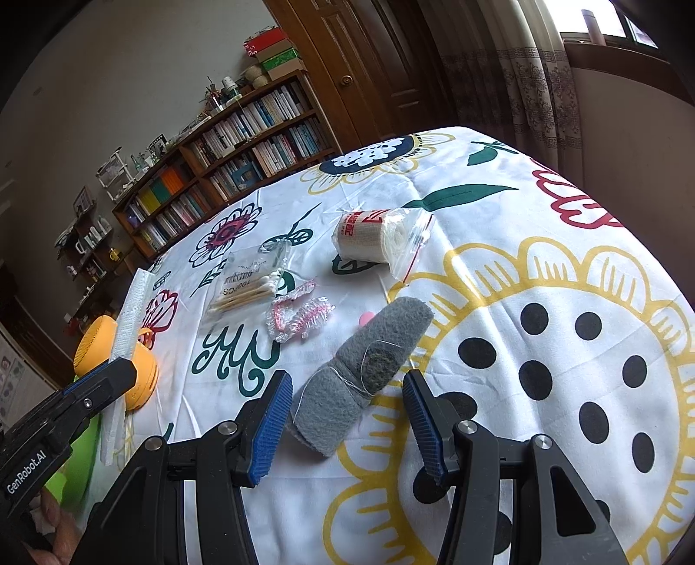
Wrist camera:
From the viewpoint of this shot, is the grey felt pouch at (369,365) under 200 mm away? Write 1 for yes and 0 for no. 1
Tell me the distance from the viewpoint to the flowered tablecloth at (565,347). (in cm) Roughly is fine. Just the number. 10
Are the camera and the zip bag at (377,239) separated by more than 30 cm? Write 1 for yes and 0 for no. 0
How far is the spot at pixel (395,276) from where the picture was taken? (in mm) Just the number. 176
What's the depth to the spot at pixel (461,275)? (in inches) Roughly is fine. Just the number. 6
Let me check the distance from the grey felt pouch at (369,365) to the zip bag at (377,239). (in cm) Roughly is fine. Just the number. 8
